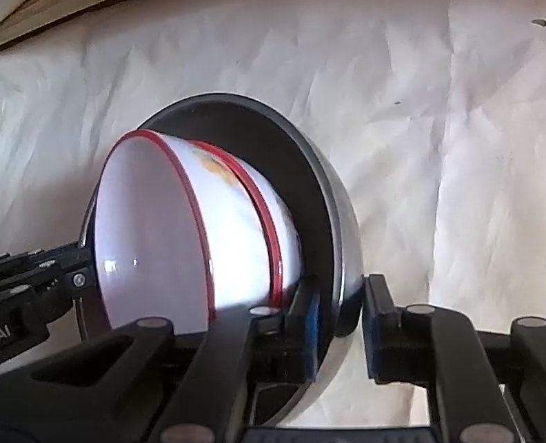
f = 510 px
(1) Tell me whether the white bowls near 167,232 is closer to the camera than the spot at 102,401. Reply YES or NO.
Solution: NO
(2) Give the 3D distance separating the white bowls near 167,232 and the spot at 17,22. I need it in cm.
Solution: Approx. 21.1 centimeters
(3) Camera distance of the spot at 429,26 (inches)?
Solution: Approx. 7.2 inches
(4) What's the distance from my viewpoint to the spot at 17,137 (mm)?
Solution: Approx. 360 millimeters
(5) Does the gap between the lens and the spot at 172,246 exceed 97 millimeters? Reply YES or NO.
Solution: YES
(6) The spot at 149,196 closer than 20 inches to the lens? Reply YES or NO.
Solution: YES
